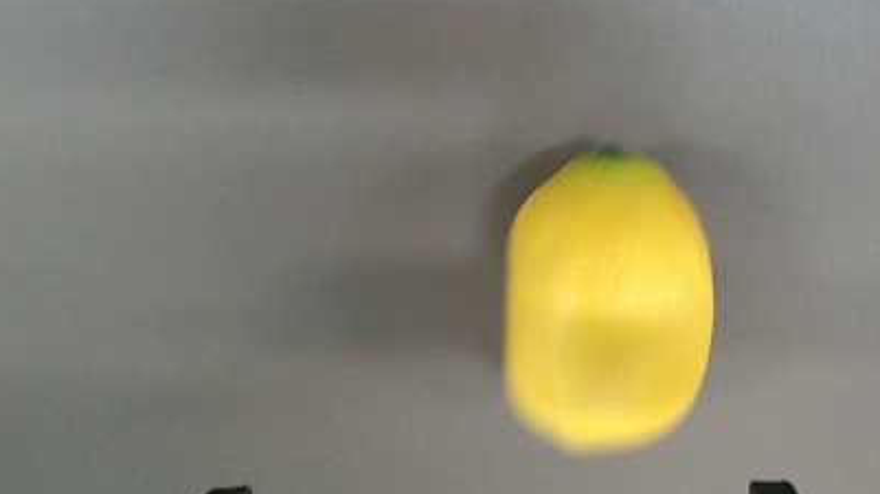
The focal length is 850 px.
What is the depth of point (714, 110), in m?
0.250
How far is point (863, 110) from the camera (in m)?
0.249
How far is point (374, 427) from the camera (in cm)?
28.0
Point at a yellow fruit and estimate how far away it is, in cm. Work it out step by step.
Pixel: (608, 279)
Opposite edges: (608, 148), (608, 451)
Apparent size = 451 − 148 = 303 px
Actual size ≈ 8.4 cm
Depth = focal length × actual size ÷ apparent size = 850 × 8.4 ÷ 303 = 23.6 cm
